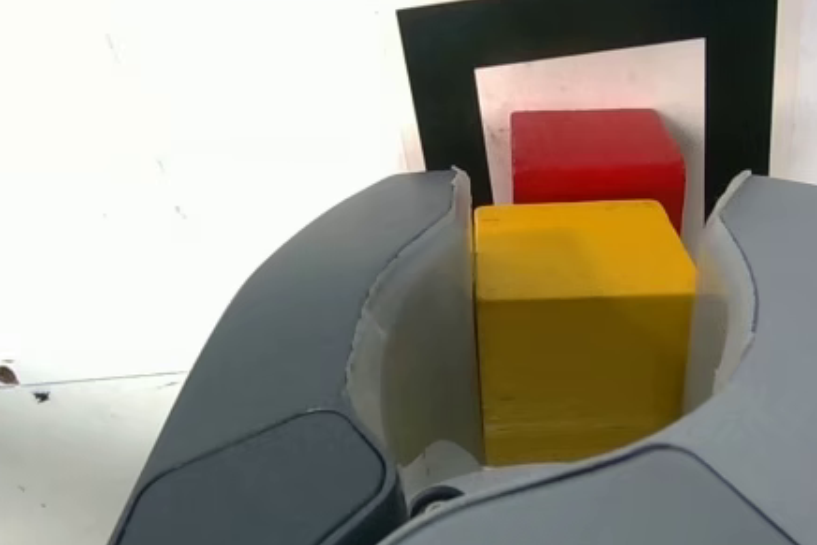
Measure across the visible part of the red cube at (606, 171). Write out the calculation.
True size ≈ 4.0 cm
Edge pixels: (512, 171), (686, 171)
Size in pixels = 686 − 512 = 174 px
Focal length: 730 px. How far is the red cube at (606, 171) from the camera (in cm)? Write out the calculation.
Distance from the camera = focal length × true size / size in pixels = 730 × 4.0 / 174 = 16.8 cm
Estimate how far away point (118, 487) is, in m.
0.286
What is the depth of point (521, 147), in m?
0.181
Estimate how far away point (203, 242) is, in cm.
22.9
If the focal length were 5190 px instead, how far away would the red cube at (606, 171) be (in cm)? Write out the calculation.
Distance from the camera = focal length × true size / size in pixels = 5190 × 4.0 / 174 = 119.3 cm
